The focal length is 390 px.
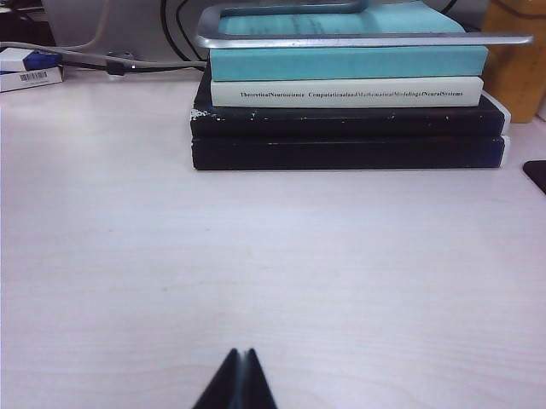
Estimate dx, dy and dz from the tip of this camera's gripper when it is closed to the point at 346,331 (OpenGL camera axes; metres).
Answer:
(0.050, -0.039, -0.136)

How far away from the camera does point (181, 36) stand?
548 mm

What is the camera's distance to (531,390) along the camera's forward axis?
0.204m

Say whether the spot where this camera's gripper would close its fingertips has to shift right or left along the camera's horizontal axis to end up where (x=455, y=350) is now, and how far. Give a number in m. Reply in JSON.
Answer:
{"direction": "right", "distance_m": 0.110}

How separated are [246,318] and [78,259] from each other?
0.132 meters

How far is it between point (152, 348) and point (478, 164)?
0.325 meters

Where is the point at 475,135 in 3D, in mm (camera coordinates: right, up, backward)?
(185, 64, -364)

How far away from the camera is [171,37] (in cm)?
54.9

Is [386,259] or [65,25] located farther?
[65,25]

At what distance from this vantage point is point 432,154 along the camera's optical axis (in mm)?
366

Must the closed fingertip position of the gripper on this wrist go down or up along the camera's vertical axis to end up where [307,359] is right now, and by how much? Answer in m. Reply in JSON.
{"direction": "down", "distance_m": 0.050}

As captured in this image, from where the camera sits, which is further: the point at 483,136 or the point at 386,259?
the point at 483,136

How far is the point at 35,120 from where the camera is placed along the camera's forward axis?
0.448 metres

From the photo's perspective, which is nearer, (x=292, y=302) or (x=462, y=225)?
(x=292, y=302)

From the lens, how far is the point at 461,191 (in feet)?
1.132

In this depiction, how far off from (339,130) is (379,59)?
0.074 meters

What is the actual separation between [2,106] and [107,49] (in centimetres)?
16.1

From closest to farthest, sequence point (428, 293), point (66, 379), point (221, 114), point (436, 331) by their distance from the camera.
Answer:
point (66, 379), point (436, 331), point (428, 293), point (221, 114)

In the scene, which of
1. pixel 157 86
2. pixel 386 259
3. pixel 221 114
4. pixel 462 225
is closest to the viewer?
pixel 386 259

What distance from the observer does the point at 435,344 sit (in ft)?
0.739

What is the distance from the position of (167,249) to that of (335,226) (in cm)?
12.9

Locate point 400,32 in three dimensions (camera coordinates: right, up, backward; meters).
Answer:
(0.115, 0.161, -0.367)

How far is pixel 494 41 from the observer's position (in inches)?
14.33

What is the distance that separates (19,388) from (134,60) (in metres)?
0.443

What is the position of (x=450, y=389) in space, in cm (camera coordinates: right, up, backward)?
(9.1, -9.8, -20.4)

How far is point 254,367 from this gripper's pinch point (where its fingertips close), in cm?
12.8

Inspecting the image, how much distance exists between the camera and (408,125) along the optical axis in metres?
0.358
